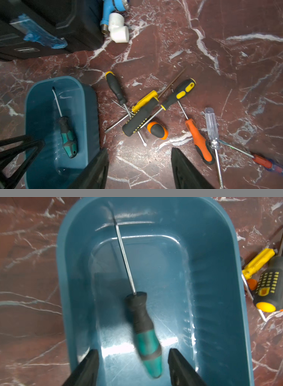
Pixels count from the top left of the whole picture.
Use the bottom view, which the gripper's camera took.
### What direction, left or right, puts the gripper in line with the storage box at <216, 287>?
Right.

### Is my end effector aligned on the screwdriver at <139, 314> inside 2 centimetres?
Yes.

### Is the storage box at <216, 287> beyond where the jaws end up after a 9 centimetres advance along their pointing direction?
No.

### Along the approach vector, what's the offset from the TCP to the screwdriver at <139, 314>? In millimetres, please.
49 millimetres.

